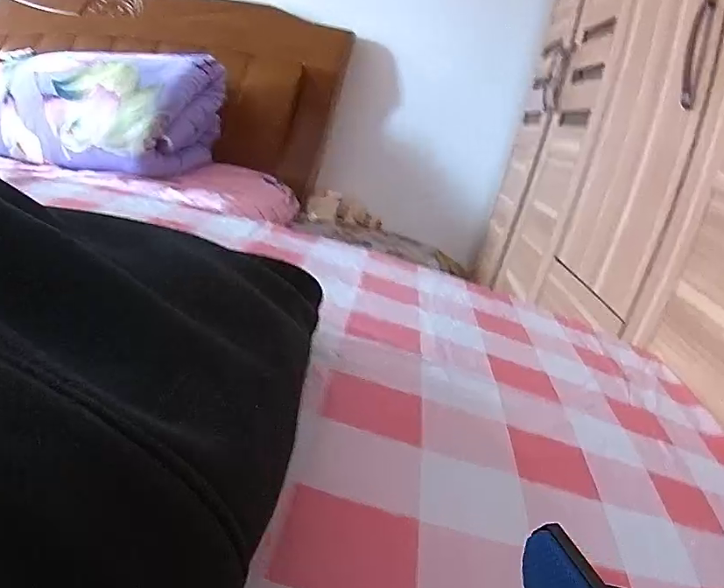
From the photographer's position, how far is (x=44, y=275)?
0.153m

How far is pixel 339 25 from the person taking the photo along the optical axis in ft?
5.719

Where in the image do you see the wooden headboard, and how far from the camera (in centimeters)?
(159, 24), 166.6 centimeters

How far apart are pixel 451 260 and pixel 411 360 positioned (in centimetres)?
156.4

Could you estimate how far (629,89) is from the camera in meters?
0.911

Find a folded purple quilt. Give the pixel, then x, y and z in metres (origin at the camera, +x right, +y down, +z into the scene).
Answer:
[98, 107], at (-0.628, -0.488, 1.175)

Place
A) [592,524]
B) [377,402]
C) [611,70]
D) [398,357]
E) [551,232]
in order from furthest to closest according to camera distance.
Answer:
[551,232] → [611,70] → [398,357] → [377,402] → [592,524]

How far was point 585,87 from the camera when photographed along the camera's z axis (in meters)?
1.169

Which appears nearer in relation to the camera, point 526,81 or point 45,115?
point 45,115

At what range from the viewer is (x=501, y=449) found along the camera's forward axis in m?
0.302

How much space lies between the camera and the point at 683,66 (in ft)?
2.225

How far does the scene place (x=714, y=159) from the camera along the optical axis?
1.962 feet

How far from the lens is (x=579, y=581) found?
0.276 feet

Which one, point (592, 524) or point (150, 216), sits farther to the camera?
point (150, 216)

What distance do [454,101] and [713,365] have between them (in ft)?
4.871

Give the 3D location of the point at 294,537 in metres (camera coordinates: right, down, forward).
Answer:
(-0.025, 0.093, 0.192)

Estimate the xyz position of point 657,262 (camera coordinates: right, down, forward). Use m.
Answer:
(0.423, -0.059, 0.694)

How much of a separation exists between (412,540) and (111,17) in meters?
2.069

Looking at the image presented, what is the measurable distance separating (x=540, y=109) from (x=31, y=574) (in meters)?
1.681
